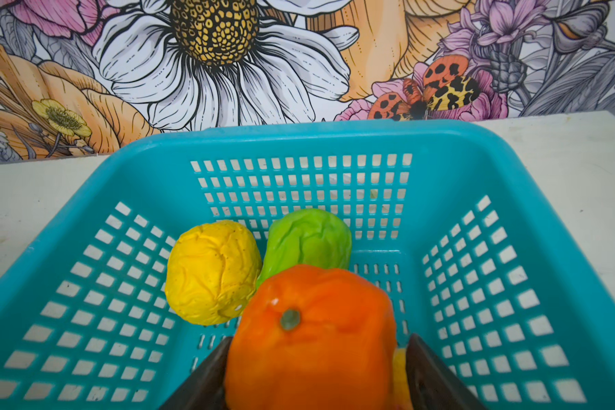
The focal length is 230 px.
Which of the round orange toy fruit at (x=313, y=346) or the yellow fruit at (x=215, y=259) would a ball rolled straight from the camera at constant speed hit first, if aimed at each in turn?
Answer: The round orange toy fruit.
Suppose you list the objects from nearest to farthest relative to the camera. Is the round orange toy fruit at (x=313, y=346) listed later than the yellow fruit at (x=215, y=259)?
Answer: No.
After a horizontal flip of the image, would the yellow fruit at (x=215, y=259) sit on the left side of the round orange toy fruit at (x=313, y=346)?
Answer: No.
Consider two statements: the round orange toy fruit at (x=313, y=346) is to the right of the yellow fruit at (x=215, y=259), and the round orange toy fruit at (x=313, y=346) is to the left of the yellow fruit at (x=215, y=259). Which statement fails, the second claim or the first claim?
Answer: The second claim.
